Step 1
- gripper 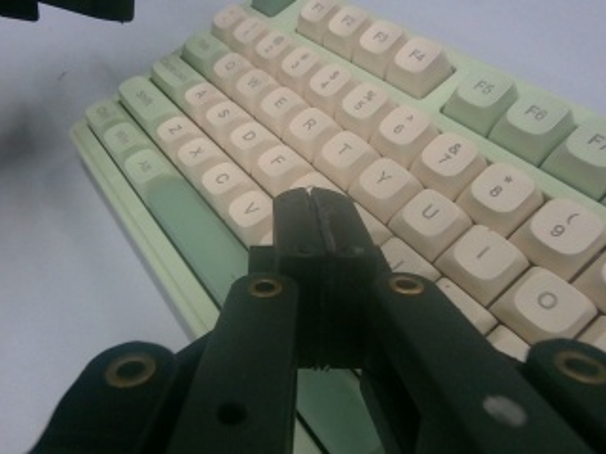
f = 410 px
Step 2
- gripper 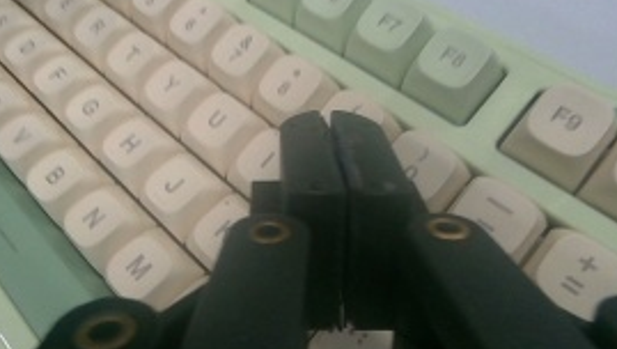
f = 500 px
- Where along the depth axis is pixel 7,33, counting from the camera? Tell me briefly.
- Looking through the camera, pixel 7,33 is about 6.1 inches away.
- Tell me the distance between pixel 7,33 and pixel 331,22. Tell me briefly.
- The distance of pixel 7,33 from pixel 331,22 is about 4.1 inches.
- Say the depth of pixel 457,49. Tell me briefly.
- The camera sees pixel 457,49 at a depth of 4.6 inches.
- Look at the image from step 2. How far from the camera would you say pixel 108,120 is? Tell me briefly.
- The estimated depth of pixel 108,120 from the camera is 5.2 inches.
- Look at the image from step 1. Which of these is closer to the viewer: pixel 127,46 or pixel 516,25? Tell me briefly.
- Comparing how far pixel 127,46 and pixel 516,25 are from the camera, the nearer is pixel 516,25.
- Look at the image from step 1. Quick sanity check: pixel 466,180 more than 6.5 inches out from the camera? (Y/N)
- N
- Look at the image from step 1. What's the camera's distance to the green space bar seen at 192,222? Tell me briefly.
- The green space bar seen at 192,222 has a depth from the camera of 5.6 inches.
